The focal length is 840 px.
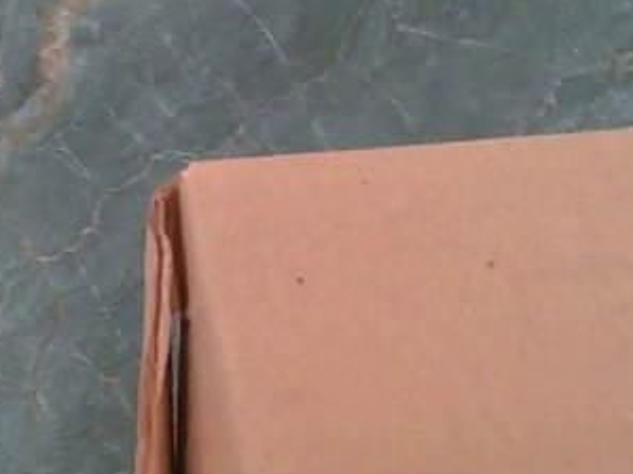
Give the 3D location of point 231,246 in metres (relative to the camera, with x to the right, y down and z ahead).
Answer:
(-0.007, 0.001, 0.064)

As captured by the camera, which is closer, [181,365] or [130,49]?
[181,365]

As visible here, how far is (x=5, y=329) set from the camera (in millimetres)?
191

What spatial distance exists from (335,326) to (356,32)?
0.532 ft

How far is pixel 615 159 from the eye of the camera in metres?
0.076

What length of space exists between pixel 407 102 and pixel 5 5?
102 mm

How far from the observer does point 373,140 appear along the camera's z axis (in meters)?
0.211

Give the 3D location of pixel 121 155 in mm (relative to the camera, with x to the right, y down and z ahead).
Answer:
(-48, -20, 199)

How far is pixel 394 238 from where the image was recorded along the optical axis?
0.220 ft

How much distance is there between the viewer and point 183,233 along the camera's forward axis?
0.067 meters

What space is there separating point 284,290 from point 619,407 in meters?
0.024

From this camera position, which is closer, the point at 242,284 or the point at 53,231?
the point at 242,284

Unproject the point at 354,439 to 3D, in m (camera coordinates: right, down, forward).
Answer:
(0.002, 0.013, 0.054)

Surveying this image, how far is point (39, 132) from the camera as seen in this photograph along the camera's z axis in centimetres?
19.6

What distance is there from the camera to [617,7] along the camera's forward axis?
224 millimetres

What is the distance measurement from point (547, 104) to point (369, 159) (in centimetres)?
15.8

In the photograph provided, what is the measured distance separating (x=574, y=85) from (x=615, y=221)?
0.521 feet

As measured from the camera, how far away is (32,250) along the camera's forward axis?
0.636 ft

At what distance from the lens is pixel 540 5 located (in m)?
0.221

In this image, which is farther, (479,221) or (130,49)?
(130,49)
